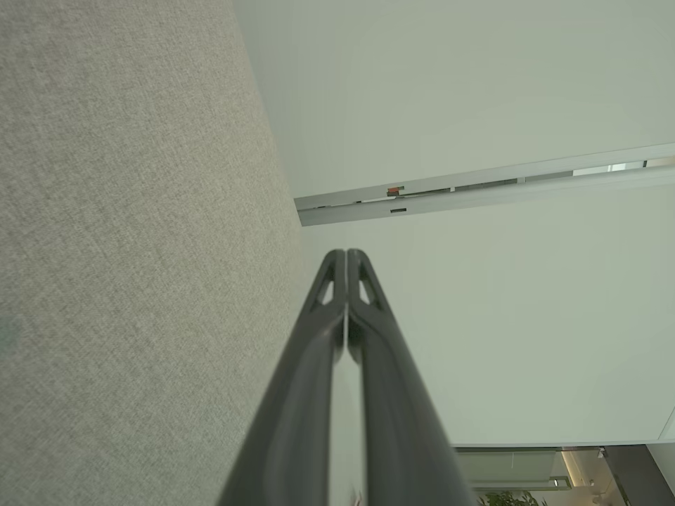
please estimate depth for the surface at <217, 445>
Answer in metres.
0.236
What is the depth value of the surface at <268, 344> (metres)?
0.318
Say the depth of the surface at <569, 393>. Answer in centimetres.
101.5
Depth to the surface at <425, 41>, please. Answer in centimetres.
57.3
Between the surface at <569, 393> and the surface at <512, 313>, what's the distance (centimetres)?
38.8
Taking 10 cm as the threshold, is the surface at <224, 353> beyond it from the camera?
yes
